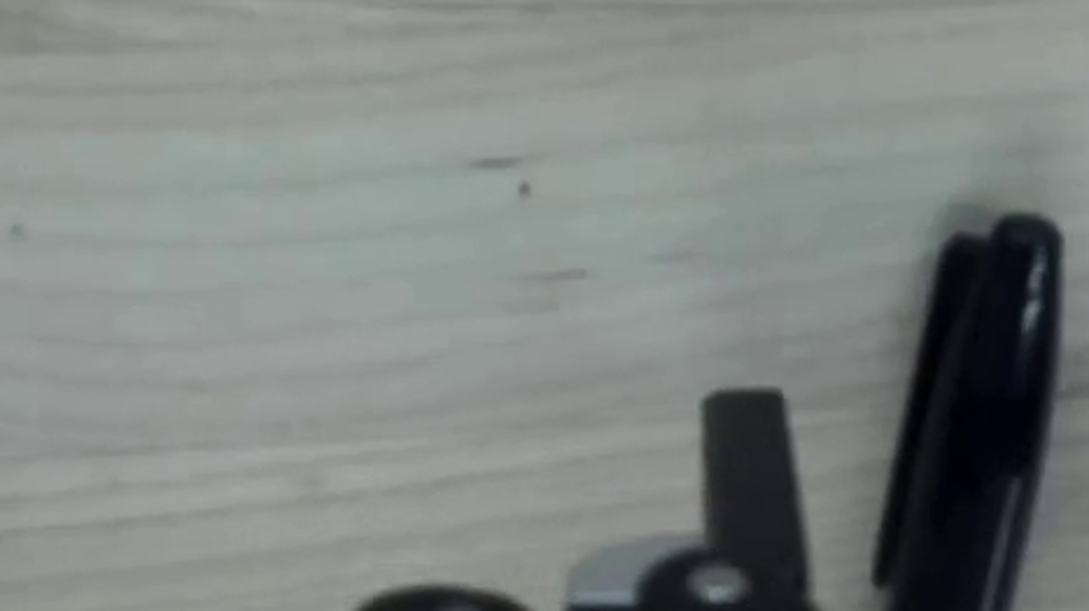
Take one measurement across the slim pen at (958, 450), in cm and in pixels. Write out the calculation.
Real span ≈ 1.5 cm
Edge pixels: (900, 438), (1042, 468)
Apparent span = sqrt((1042 - 900)^2 + (468 - 438)^2) = 145 px
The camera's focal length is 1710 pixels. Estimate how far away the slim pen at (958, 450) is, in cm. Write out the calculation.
Depth = focal length * real span / apparent span = 1710 * 1.5 / 145 = 17.7 cm
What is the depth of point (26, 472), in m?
0.180
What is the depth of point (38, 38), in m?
0.168
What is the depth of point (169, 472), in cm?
18.1
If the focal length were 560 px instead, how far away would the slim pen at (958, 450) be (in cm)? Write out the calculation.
Depth = focal length * real span / apparent span = 560 * 1.5 / 145 = 5.8 cm
